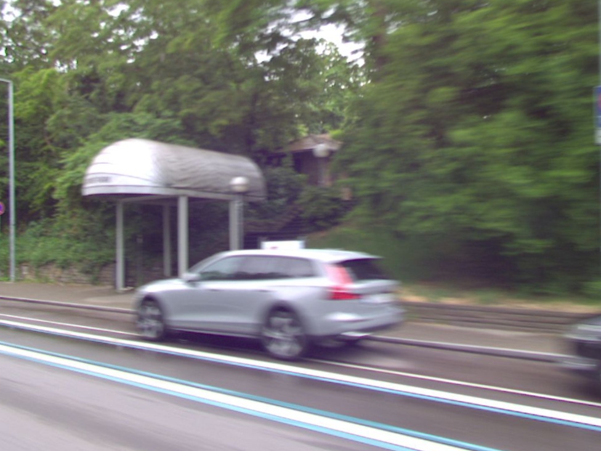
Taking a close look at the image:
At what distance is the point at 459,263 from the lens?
1527cm

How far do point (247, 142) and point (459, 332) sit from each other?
51.6 ft

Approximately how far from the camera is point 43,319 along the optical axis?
13.8 m

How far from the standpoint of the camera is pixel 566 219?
12.1m

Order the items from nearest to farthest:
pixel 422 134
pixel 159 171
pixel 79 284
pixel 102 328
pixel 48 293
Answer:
1. pixel 422 134
2. pixel 102 328
3. pixel 159 171
4. pixel 48 293
5. pixel 79 284

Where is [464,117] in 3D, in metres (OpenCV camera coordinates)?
(2.98, -1.90, 11.42)

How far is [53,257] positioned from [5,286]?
8.77 ft

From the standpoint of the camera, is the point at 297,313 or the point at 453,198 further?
the point at 453,198

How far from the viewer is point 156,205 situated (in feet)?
66.2

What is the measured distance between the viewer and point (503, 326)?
10692 mm

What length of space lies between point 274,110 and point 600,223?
15.6m

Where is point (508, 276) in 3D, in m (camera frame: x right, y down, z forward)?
(4.10, 0.98, 12.41)

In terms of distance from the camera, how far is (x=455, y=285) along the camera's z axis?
13.6 meters

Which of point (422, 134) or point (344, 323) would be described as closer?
point (344, 323)

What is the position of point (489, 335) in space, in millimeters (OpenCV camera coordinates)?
(3082, 1758, 10234)

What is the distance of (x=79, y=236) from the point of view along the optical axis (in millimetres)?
23775

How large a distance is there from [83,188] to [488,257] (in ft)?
40.4

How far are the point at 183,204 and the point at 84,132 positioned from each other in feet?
31.3

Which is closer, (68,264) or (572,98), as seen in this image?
(572,98)

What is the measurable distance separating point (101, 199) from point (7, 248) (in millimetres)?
11369

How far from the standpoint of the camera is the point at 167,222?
20432 mm

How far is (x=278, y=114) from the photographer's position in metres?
26.1

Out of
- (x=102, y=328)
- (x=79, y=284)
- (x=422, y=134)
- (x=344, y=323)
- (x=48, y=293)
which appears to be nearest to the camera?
(x=344, y=323)
